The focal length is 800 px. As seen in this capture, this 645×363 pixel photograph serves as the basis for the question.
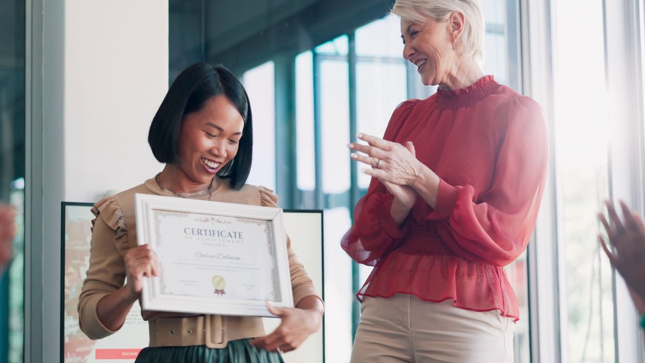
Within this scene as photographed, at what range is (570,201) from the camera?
14.4 feet

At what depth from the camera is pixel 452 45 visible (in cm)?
214

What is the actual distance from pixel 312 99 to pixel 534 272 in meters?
1.59

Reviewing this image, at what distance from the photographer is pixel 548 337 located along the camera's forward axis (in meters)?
4.45

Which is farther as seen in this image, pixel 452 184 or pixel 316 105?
pixel 316 105

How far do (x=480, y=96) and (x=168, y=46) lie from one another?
7.22ft

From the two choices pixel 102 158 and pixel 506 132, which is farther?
pixel 102 158

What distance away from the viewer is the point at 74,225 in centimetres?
341

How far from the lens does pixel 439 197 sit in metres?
1.96

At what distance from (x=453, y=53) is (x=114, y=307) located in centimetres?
110

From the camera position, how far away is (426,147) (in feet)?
6.99

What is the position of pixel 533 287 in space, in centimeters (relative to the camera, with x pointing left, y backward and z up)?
(-119, -451, -60)

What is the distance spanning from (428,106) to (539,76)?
8.53 feet

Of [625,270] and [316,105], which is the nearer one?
[625,270]

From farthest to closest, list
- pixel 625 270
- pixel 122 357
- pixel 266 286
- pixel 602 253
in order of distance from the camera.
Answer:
pixel 602 253 > pixel 122 357 > pixel 266 286 > pixel 625 270

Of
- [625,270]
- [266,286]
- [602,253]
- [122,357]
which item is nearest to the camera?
[625,270]

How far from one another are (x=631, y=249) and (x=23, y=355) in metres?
3.19

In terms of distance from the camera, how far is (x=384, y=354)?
1.98m

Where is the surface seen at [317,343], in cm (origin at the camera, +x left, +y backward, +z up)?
(2, -369, -75)

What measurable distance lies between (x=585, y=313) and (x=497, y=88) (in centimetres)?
249

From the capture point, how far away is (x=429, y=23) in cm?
214

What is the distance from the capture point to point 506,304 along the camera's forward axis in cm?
196

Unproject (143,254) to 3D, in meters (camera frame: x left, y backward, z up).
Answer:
(0.37, -1.63, -0.15)
